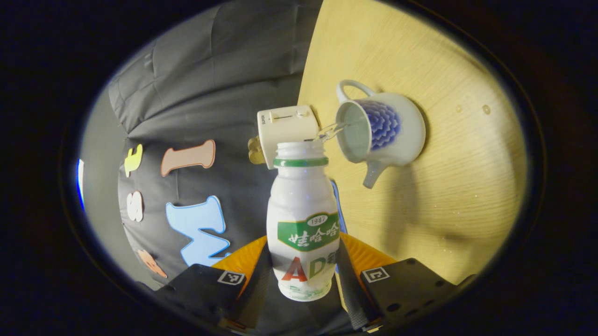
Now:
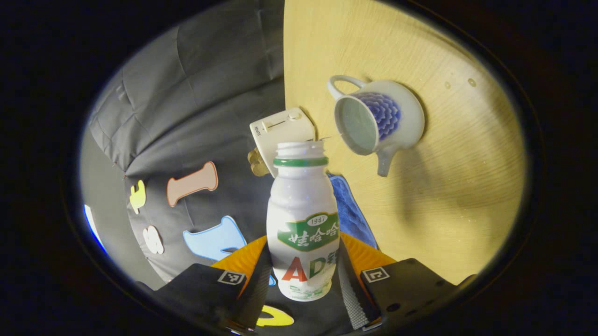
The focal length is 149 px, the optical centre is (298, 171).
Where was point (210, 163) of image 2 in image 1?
[211, 141]
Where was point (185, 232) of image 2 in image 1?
[168, 204]
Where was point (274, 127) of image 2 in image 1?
[280, 119]
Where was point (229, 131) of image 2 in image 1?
[236, 114]
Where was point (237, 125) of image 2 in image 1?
[246, 111]
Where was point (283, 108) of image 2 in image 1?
[294, 103]
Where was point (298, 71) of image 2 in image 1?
[318, 70]
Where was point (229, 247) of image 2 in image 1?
[207, 227]
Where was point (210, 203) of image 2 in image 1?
[200, 179]
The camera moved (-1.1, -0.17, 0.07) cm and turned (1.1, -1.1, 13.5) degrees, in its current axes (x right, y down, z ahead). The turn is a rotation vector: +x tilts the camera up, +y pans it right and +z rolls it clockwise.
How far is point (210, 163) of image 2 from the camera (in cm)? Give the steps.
In image 1: (211, 141)
Lens distortion: too large to triangulate
Depth ≈ 61.0 cm
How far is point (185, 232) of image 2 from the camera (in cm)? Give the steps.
In image 1: (168, 204)
Lens distortion: too large to triangulate
Depth ≈ 49.0 cm
